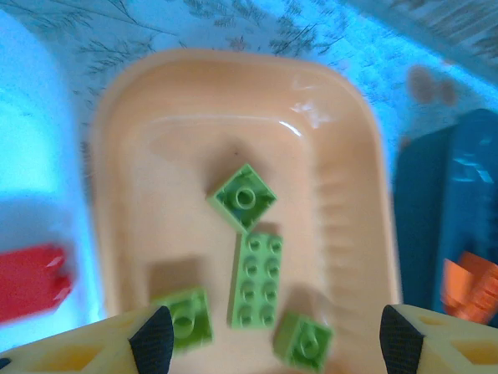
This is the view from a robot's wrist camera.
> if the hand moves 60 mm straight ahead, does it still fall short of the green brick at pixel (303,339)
Yes
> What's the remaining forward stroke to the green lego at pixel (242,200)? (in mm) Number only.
117
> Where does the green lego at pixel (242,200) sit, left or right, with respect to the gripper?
left
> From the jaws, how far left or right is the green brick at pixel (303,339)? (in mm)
21 right
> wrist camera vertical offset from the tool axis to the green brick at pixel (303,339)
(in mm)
109 down
